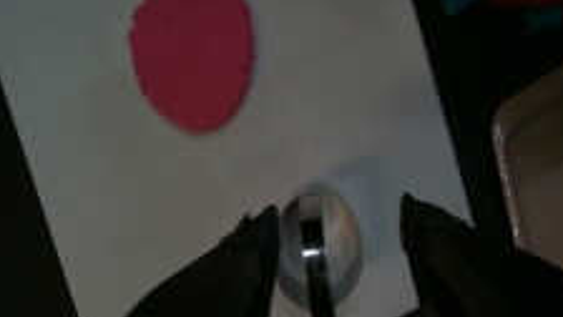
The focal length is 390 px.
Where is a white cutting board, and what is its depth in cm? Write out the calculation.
Location: (343, 96)
Edge pixels: (26, 149), (421, 37)
Apparent span = √((421 - 26)² + (149 - 37)²) = 411 px
True span ≈ 28.6 cm
Distance = focal length · true span / apparent span = 390 · 28.6 / 411 = 27.1 cm
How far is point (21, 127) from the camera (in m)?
0.278
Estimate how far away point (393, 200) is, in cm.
27.5
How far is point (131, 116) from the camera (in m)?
0.276
